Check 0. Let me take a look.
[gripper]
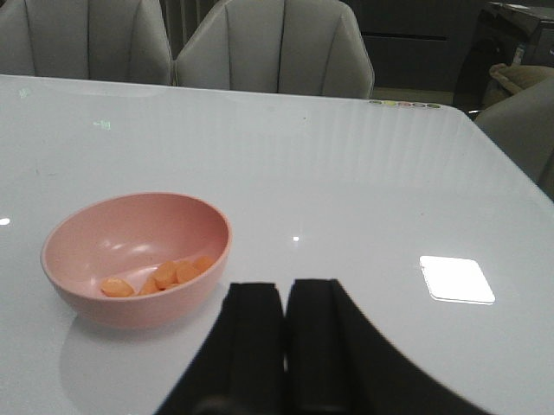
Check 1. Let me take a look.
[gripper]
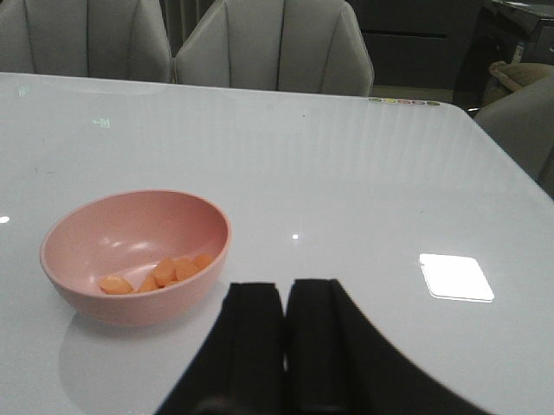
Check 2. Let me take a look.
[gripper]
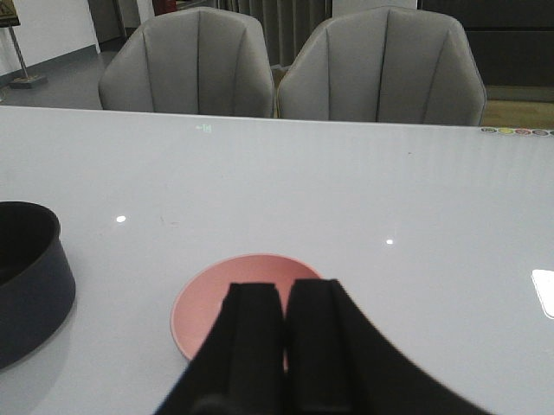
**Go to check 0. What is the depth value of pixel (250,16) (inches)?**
42.3 in

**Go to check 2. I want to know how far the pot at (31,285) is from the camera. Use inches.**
14.6 in

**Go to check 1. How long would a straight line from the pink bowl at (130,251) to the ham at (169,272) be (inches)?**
2.1 in

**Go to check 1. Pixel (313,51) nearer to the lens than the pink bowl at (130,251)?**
no

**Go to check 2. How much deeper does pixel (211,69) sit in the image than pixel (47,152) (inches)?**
14.8 in

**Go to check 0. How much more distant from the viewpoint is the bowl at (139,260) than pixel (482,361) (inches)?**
2.2 in

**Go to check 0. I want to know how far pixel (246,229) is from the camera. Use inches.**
17.5 in

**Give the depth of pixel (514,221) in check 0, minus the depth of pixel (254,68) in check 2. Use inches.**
-23.0 in

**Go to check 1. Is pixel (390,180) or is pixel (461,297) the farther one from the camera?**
pixel (390,180)

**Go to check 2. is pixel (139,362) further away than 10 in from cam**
yes

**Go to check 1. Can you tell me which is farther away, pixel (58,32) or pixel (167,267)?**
pixel (58,32)

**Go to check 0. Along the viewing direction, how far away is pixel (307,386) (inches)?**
2.8 in

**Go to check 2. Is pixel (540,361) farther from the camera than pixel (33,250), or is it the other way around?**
pixel (33,250)

